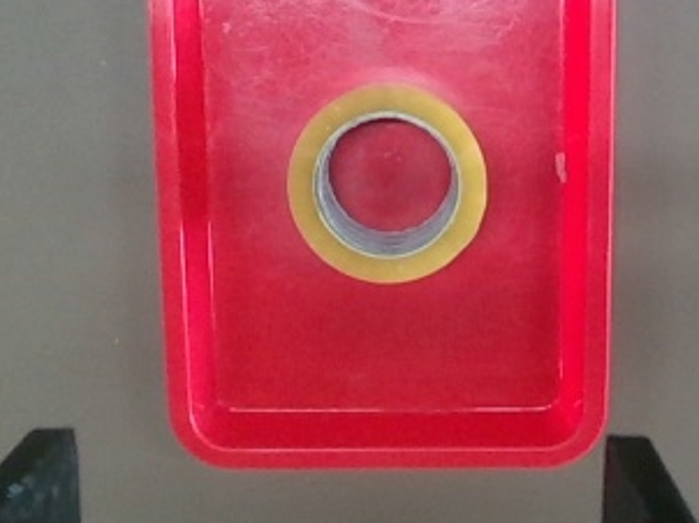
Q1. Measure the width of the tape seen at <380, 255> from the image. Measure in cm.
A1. Looks like 10.8 cm.

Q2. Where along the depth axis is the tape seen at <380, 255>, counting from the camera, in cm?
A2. Around 50.3 cm.

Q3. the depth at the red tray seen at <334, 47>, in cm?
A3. About 54.0 cm.

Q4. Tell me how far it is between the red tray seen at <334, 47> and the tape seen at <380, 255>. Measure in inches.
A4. Around 5.1 in, point to point.

